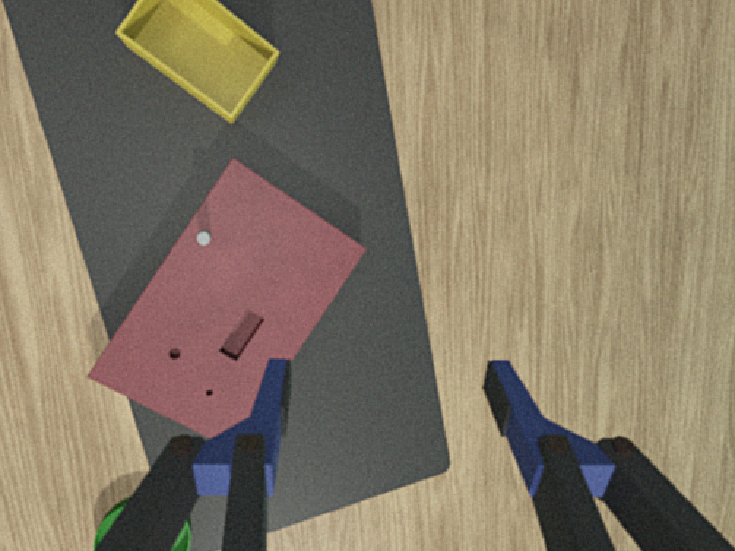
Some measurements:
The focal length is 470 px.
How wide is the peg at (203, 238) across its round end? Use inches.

0.3 in

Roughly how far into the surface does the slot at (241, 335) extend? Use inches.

0.5 in

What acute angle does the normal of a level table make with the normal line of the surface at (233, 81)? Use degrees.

0°

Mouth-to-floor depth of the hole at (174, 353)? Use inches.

0.4 in

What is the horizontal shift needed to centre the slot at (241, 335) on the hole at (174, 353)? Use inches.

1.9 in

